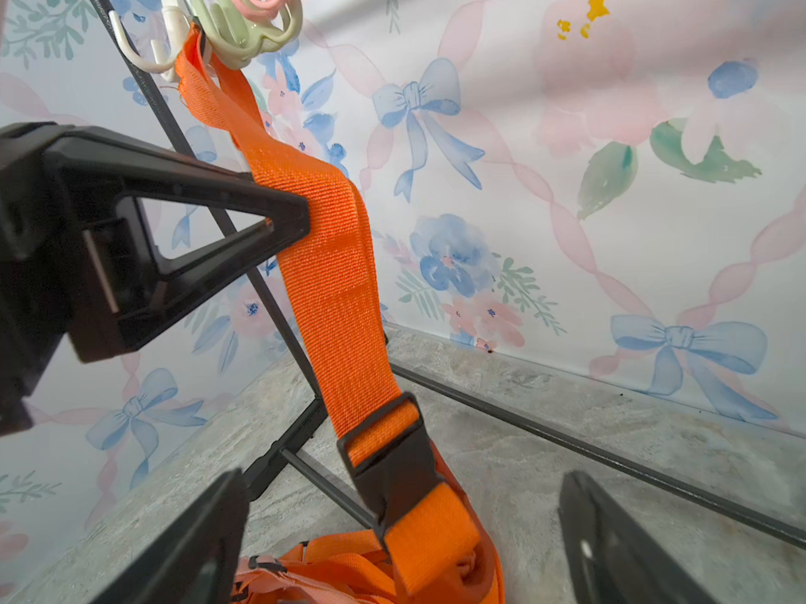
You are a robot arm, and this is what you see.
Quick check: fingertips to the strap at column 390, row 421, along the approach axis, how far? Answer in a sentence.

Counting only the direction the gripper points, the strap at column 390, row 421 is ahead of the jaw tips by 9.0cm.

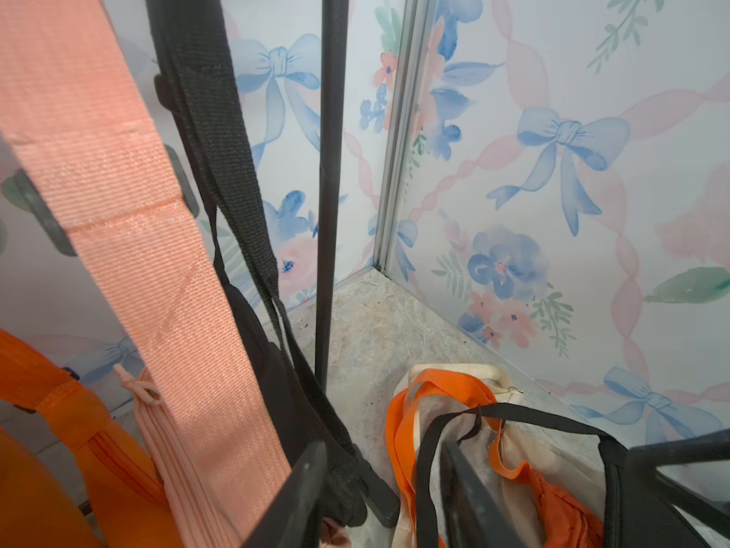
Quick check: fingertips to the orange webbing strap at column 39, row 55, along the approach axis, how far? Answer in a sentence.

Counting only the direction the gripper points, the orange webbing strap at column 39, row 55 is ahead of the jaw tips by 4.3cm.

